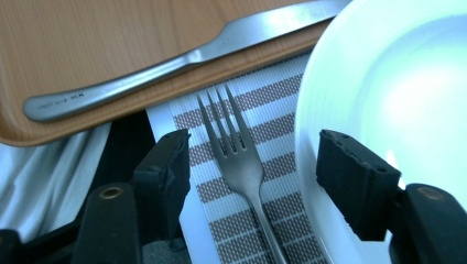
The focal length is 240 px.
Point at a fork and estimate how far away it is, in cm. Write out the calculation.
Location: (239, 162)
Edge pixels: (227, 185), (263, 170)
Apparent size = sqrt((263 - 227)^2 + (185 - 170)^2) = 39 px
True size: about 2.3 cm
Distance from the camera = focal length * true size / apparent size = 240 * 2.3 / 39 = 14.2 cm
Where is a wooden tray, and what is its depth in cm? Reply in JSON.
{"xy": [75, 43], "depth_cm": 16.2}
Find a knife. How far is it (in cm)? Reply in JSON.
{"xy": [254, 29], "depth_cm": 15.4}
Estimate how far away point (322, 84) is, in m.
0.119
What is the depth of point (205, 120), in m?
0.149
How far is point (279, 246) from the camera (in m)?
0.132
